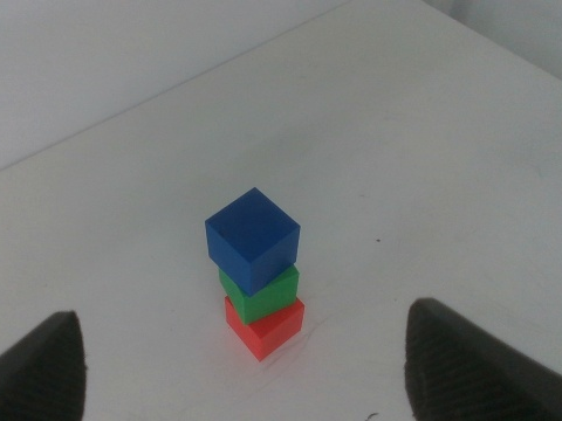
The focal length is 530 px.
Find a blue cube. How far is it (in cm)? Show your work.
Position in the image: (252, 229)
Endpoints: (226, 206), (279, 273)
Apparent size = √((279 − 226)² + (273 − 206)²) = 85 px
Real size ≈ 6.5 cm
Depth = focal length × real size / apparent size = 530 × 6.5 / 85 = 40.5 cm
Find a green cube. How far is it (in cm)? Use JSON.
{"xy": [273, 298], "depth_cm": 42.5}
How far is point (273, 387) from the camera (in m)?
0.471
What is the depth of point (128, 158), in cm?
66.1
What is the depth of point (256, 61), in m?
0.758
